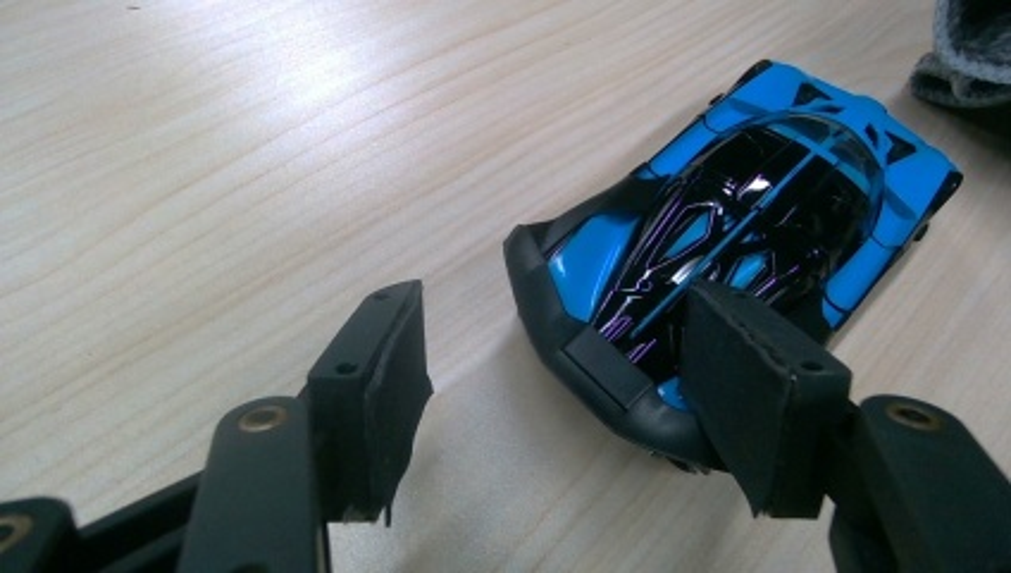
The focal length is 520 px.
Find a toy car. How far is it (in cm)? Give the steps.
Position in the image: (785, 199)
Edges: (638, 169), (828, 336)
Size in pixels = sqrt((828 - 638)^2 + (336 - 169)^2) = 253 px
Real size ≈ 5.9 cm
Depth = focal length * real size / size in pixels = 520 * 5.9 / 253 = 12.1 cm
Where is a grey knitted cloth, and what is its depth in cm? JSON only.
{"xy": [952, 89], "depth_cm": 18.6}
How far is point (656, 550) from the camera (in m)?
0.11
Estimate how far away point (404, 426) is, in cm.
8.6
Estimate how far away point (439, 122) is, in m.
0.18
